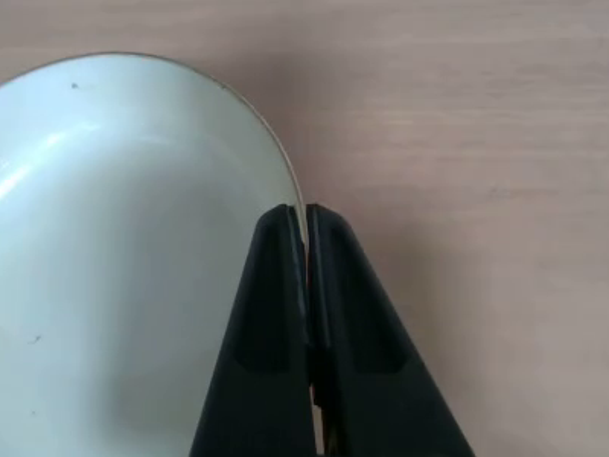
Between the surface at (130, 308) and the surface at (588, 178), the one more in the foreground is the surface at (130, 308).
For the surface at (113, 63) versus the surface at (428, 55), closer to the camera is the surface at (113, 63).
The distance separating the surface at (392, 11) and the surface at (130, 169) is roughly 135 mm.
